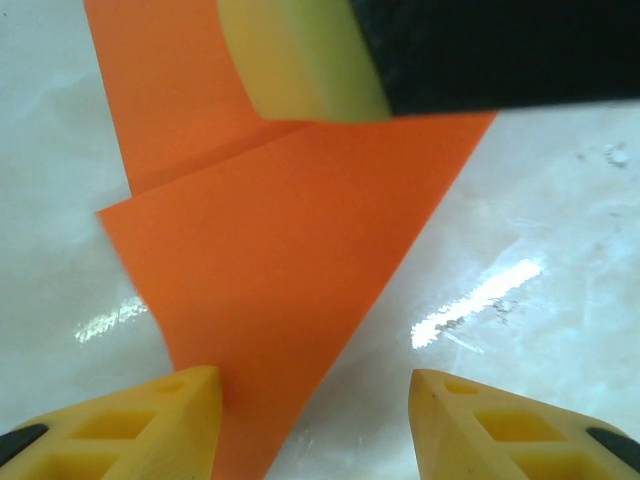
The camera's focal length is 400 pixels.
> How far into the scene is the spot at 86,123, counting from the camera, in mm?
Approx. 102 millimetres
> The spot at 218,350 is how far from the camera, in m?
Approx. 0.107 metres
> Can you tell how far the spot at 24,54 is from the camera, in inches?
Approx. 3.9 inches
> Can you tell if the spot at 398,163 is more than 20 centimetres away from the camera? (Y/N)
N
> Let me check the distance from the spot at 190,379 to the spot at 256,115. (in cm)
Approx. 6.7 centimetres
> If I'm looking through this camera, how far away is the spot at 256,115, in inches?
Approx. 4.1 inches
